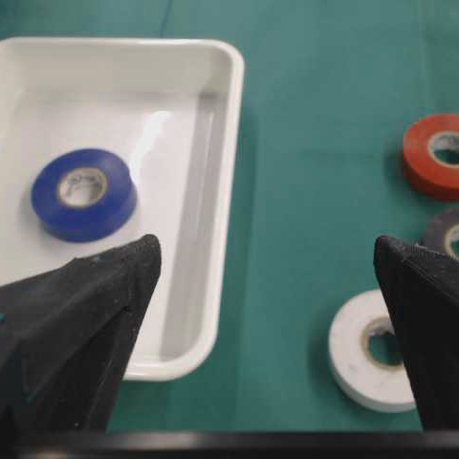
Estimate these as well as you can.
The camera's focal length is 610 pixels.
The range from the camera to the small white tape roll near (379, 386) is 0.373 meters.
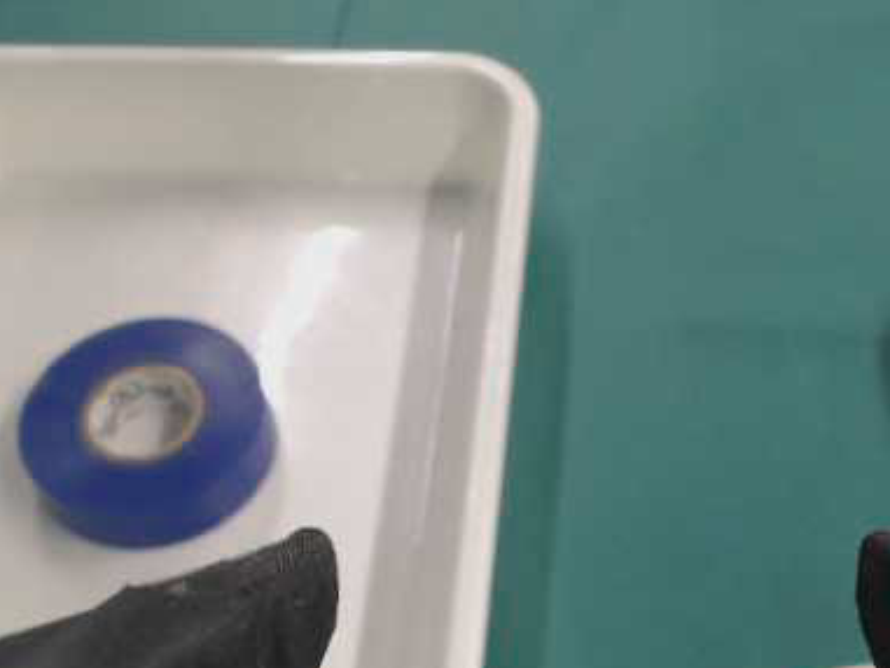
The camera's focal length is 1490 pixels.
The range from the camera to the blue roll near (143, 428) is 0.470 meters.
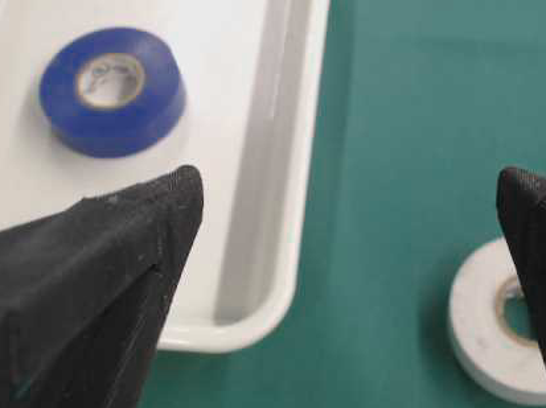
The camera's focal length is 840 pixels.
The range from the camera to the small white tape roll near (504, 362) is 0.373 meters.
